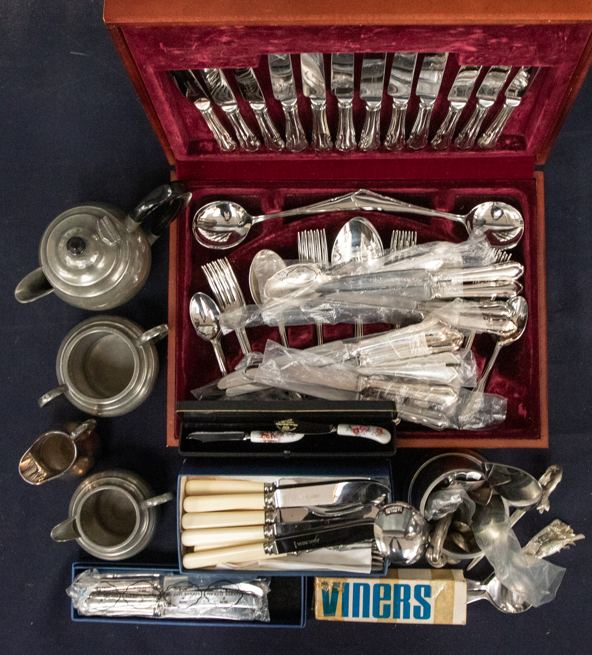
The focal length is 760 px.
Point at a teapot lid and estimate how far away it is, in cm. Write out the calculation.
Pixel: (85, 250)
Opposite edges: (55, 287), (118, 210)
Apparent size = √((118 − 55)² + (287 − 210)²) = 99 px
Actual size ≈ 10.3 cm
Depth = focal length × actual size / apparent size = 760 × 10.3 / 99 = 79.1 cm
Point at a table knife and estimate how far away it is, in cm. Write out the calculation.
Pixel: (399, 97)
Opposite edges: (394, 149), (404, 52)
Apparent size = √((404 − 394)² + (149 − 52)²) = 98 px
Actual size ≈ 10.3 cm
Depth = focal length × actual size / apparent size = 760 × 10.3 / 98 = 79.9 cm
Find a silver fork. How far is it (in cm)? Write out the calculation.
Pixel: (314, 256)
Opposite edges: (311, 230), (319, 345)
Apparent size = √((319 − 311)² + (345 − 230)²) = 115 px
Actual size ≈ 13.3 cm
Depth = focal length × actual size / apparent size = 760 × 13.3 / 115 = 87.9 cm
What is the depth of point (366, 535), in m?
0.80
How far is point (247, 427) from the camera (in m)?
0.78
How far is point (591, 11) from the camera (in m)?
0.68
